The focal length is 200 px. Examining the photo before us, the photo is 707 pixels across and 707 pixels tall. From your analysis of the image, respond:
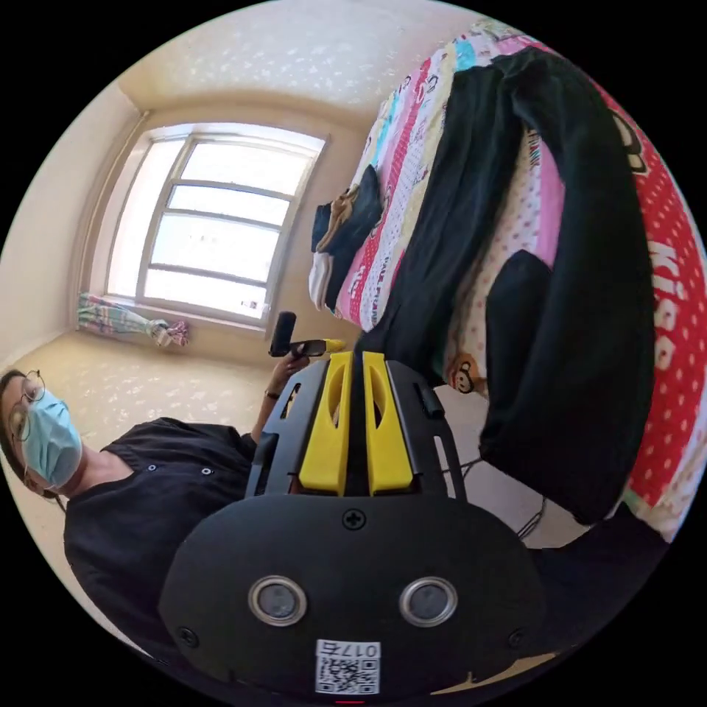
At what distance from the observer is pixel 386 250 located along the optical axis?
49.7 centimetres

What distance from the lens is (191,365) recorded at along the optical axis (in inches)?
53.19

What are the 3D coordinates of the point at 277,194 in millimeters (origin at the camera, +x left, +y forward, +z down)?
(711, 1447, -1513)

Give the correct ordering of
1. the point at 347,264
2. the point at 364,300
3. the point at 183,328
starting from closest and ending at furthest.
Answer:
the point at 364,300
the point at 347,264
the point at 183,328

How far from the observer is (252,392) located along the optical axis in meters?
1.36

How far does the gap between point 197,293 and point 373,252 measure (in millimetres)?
1832

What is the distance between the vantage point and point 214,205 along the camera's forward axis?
1301 millimetres

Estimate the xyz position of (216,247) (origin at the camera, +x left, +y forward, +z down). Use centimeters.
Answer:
(127.5, 146.9, -103.8)

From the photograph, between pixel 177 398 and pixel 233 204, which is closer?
pixel 177 398

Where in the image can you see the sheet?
[663,309]

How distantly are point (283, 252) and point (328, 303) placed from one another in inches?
40.40

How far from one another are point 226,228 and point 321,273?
1.46 m

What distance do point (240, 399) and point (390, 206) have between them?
1.34 metres

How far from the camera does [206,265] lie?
1496mm

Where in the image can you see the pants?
(589, 294)

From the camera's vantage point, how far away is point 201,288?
154.1cm

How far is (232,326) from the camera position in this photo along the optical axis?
1601mm

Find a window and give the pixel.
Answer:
[206,228]

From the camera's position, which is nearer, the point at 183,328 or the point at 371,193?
the point at 371,193

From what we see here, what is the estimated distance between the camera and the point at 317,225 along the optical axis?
745 mm
